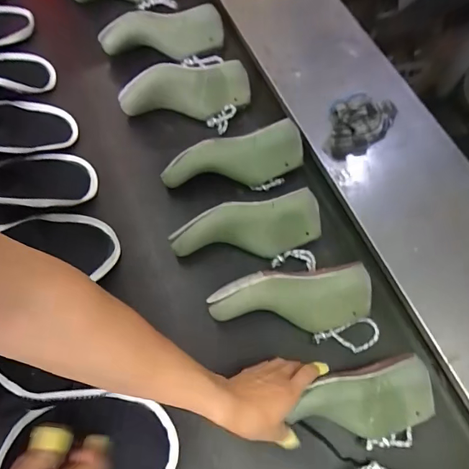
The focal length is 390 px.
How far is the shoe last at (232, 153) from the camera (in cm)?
66.9
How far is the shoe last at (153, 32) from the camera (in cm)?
78.8
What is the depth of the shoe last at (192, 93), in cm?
74.4
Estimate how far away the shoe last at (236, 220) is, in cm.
61.8
